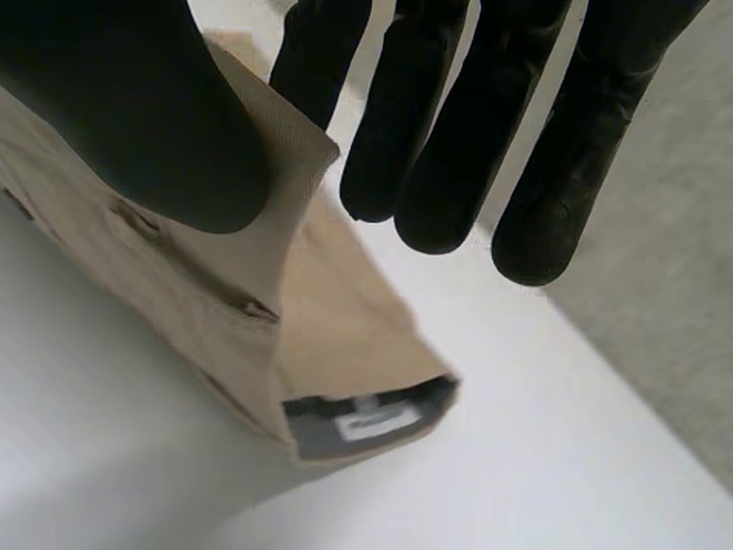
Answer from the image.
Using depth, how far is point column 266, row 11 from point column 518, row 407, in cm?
It comes to 65.5 cm.
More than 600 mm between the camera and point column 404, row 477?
No.
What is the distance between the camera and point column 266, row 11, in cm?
Roughly 85.2 cm from the viewpoint.
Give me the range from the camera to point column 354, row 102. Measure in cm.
Somewhere near 79.9 cm.
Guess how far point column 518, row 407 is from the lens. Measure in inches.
It's about 19.8 in away.
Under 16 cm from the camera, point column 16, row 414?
No.
